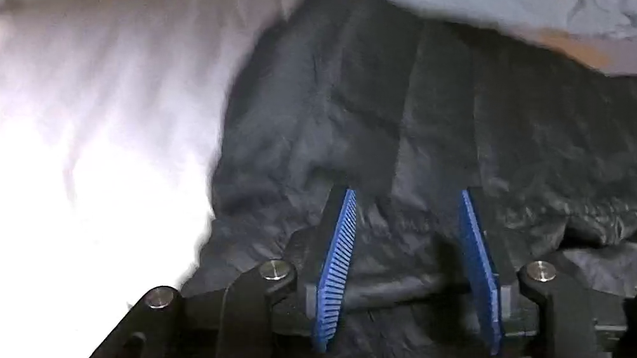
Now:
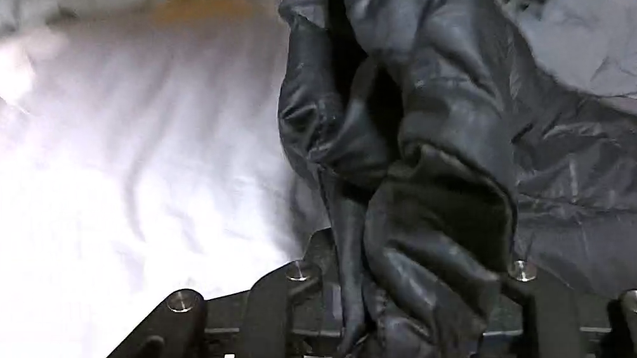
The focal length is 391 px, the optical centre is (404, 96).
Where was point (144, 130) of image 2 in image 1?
[85, 108]
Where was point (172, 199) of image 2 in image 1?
[112, 179]
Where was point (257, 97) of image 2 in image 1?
[204, 60]
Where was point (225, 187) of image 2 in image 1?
[166, 159]
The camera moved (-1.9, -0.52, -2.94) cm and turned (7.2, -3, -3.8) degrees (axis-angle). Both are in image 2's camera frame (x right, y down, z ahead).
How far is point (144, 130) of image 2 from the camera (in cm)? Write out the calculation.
Same point in image 1: (85, 108)
Lens distortion: too large to triangulate
Depth by eye ≈ 24.7 cm
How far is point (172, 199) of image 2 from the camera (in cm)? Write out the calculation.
Same point in image 1: (112, 179)
Lens distortion: too large to triangulate
Depth by eye ≈ 21.0 cm
